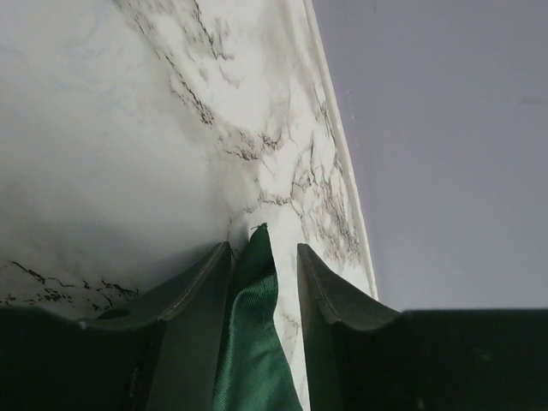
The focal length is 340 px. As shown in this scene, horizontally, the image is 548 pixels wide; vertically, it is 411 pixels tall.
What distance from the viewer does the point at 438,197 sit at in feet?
0.94

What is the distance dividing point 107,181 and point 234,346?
0.304 feet

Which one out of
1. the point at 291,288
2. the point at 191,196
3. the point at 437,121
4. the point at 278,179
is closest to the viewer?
the point at 191,196

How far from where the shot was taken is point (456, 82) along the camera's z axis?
218 mm

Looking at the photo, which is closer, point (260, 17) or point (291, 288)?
point (260, 17)

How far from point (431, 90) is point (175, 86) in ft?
0.60

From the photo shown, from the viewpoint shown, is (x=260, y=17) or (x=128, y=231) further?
(x=260, y=17)

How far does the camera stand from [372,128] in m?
0.27

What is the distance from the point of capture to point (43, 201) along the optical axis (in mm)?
89

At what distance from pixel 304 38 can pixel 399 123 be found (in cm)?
10.4

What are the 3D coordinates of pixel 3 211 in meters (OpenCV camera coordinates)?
(-0.067, 0.001, 0.082)

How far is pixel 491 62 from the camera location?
0.20 meters

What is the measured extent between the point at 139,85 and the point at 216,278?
70 millimetres

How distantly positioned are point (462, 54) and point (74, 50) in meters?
0.21

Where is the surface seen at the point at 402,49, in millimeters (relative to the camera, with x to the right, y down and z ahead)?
(83, -106, 219)

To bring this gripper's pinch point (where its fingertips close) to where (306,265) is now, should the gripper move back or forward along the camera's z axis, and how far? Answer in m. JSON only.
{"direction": "back", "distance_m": 0.033}

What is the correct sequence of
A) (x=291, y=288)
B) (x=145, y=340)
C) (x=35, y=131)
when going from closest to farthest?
(x=145, y=340) < (x=35, y=131) < (x=291, y=288)

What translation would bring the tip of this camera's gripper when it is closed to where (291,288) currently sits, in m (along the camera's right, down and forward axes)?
(0.016, 0.033, 0.068)

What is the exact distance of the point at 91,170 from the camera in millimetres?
99

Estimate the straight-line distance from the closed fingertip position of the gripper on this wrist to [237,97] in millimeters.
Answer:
71

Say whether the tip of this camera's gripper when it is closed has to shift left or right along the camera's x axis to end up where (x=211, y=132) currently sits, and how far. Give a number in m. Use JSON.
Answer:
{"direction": "left", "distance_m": 0.021}

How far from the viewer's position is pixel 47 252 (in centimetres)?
9.1

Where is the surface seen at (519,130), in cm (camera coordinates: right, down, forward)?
(16.2, -5.3, 22.1)

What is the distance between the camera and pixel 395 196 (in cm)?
30.9

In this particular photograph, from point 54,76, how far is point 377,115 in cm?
22.4

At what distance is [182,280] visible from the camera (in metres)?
0.10

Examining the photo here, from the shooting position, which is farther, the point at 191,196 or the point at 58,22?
the point at 191,196
